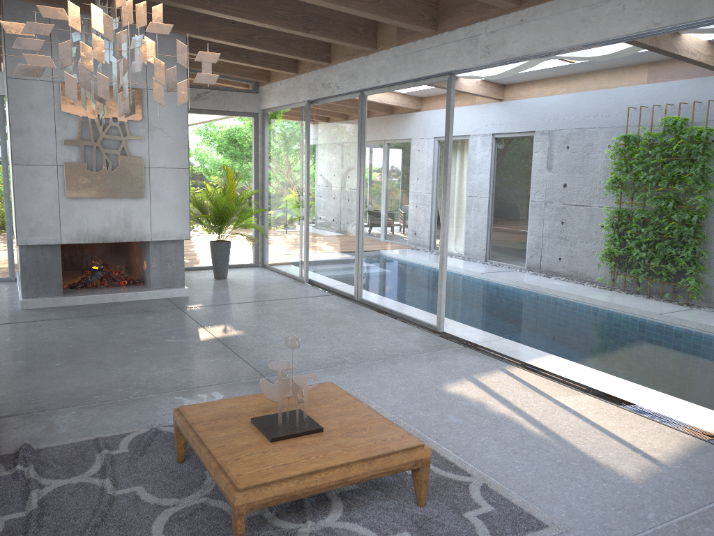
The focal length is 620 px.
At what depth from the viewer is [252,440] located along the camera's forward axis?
3.17m

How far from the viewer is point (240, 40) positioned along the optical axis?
763cm

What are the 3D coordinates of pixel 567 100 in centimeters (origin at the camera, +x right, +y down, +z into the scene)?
(348, -277, 1023)

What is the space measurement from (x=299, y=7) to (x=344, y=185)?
2.48 meters

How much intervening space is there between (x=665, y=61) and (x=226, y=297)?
7022 mm

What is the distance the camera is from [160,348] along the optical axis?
5.94 m

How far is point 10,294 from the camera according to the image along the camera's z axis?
822 cm

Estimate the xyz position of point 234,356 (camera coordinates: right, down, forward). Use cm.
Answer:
(-114, 82, 576)

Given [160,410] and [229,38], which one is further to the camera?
[229,38]

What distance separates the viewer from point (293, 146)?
9649mm

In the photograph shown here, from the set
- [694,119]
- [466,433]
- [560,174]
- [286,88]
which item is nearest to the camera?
[466,433]

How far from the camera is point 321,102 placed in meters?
8.93

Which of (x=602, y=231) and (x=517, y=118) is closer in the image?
(x=602, y=231)

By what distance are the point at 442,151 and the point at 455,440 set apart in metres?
3.46

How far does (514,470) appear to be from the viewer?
3.66 meters

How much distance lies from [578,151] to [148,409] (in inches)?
321

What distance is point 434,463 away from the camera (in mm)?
3708

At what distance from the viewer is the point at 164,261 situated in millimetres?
8296

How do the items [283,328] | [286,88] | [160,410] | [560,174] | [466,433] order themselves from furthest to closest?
[560,174], [286,88], [283,328], [160,410], [466,433]

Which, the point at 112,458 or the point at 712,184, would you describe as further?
the point at 712,184

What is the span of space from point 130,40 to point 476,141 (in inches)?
273

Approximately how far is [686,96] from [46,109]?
8.25 m

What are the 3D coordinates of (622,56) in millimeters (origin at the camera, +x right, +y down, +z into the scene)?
(3498, -2781, 8153)
